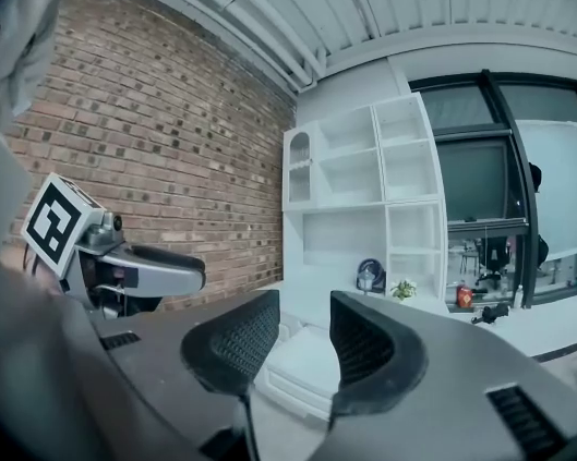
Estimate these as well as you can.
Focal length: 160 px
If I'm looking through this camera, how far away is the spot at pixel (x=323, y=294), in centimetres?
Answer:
about 93.9 centimetres
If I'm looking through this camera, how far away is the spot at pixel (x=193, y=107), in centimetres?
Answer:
about 75.6 centimetres
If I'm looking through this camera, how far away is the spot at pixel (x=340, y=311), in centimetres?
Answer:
about 9.2 centimetres
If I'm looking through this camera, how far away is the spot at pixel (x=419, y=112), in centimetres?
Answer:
about 64.6 centimetres
